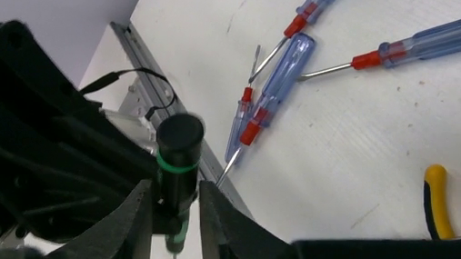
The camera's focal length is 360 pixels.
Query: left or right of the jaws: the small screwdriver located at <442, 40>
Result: Right
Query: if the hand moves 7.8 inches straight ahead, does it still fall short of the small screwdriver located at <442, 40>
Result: No
